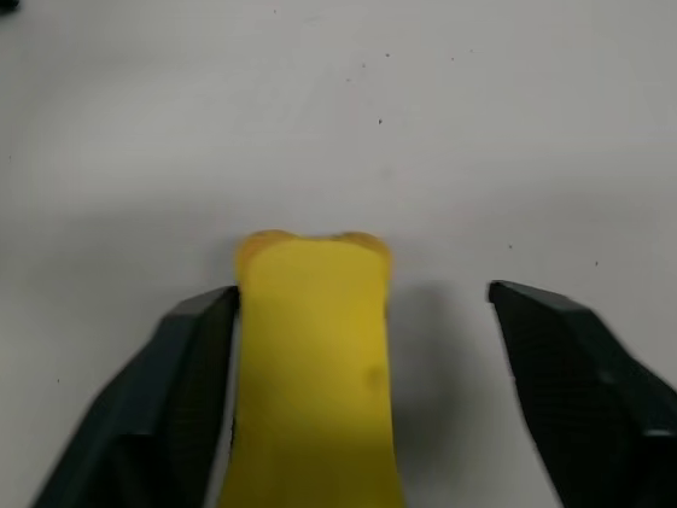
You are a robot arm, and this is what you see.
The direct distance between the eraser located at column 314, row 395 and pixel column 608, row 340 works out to 5.1 cm.
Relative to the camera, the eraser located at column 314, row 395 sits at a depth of 9.1 cm.
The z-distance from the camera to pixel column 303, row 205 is 13.1 cm.
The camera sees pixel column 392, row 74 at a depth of 15.4 cm.
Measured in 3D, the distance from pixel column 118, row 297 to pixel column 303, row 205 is 5.3 cm.
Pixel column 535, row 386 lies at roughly 8.7 cm from the camera.
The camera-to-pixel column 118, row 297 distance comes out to 11.5 cm.
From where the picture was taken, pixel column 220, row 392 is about 8.9 cm away.
